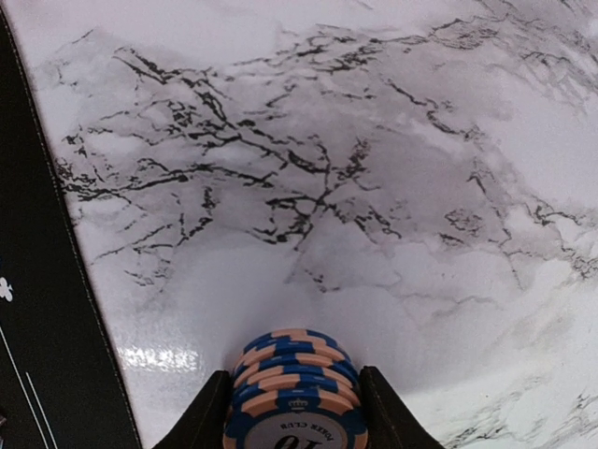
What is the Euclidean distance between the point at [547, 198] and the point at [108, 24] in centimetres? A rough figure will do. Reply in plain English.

Straight-line distance, the point at [547, 198] to the point at [108, 24]: 16 cm.

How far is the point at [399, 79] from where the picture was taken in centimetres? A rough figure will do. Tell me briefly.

The depth of the point at [399, 79] is 8 cm.

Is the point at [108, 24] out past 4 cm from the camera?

yes

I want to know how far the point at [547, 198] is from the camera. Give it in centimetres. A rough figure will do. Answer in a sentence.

Looking through the camera, the point at [547, 198] is about 9 cm away.

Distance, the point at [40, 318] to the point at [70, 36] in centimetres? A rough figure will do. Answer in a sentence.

Measured point to point, the point at [40, 318] and the point at [70, 36] are 9 cm apart.

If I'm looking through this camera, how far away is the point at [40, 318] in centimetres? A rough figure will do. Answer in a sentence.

Judging by eye, the point at [40, 318] is 9 cm from the camera.

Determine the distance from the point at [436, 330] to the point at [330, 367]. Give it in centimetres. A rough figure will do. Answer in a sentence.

The distance from the point at [436, 330] to the point at [330, 367] is 4 cm.

